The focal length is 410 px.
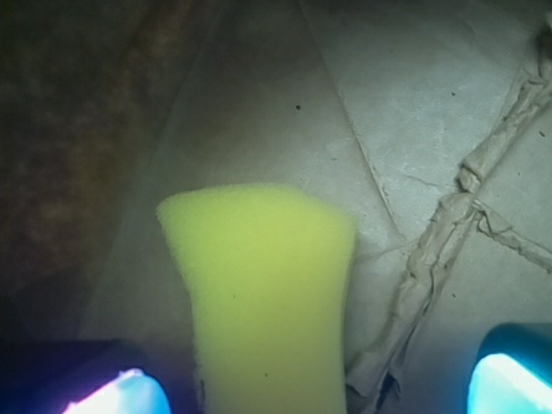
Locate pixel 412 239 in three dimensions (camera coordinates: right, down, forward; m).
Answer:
(0.035, 0.008, 0.105)

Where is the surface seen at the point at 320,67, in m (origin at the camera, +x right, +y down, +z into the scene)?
(0.012, -0.038, 0.113)

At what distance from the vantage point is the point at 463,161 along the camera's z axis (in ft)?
0.345

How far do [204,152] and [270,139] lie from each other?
19 mm

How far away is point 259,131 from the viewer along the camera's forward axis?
0.115 m

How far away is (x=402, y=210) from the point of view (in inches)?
4.19

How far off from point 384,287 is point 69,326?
3.54 inches

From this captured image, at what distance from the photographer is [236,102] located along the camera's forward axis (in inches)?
4.57

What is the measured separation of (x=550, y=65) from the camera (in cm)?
10.3

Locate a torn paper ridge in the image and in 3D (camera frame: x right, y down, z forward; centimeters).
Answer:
(463, 204), at (4.8, -0.1, 10.4)

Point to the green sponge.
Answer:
(266, 322)

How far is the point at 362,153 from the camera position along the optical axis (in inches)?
4.32

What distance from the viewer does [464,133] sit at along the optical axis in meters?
0.106

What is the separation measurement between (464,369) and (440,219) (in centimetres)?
3.9

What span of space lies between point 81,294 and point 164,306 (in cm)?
2.5

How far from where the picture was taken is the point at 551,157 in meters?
0.102
